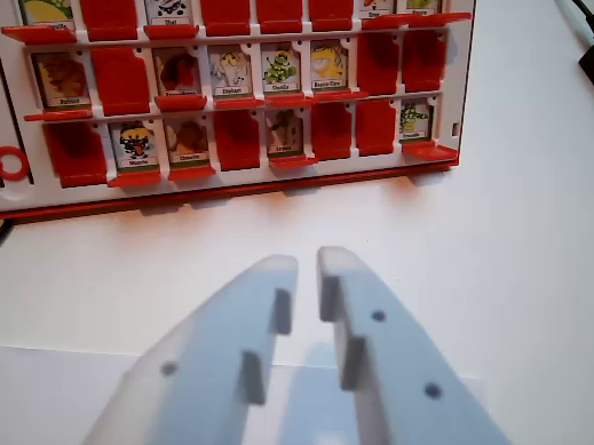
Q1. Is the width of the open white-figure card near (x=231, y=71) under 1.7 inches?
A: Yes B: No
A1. A: Yes

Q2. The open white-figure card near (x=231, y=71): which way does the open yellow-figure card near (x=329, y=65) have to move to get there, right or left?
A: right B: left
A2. B: left

